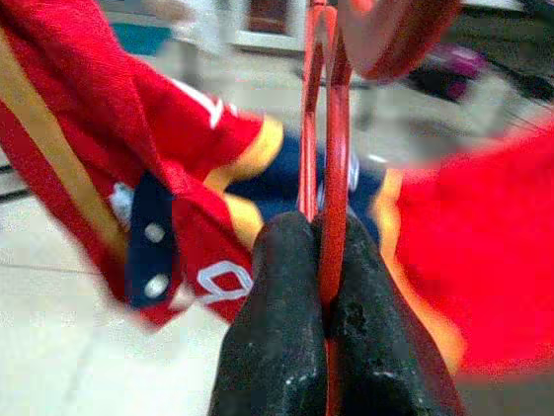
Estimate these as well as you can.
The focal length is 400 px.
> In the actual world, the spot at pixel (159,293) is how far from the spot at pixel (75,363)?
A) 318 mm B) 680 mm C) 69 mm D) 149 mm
B
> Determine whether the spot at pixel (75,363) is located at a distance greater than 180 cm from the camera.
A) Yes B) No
B
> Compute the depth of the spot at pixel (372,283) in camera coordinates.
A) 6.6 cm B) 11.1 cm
A
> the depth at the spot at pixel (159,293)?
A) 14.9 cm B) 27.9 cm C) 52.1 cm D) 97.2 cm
B
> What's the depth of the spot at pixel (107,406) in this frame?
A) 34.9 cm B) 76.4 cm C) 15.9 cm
B
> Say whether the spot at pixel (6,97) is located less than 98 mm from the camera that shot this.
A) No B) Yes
A
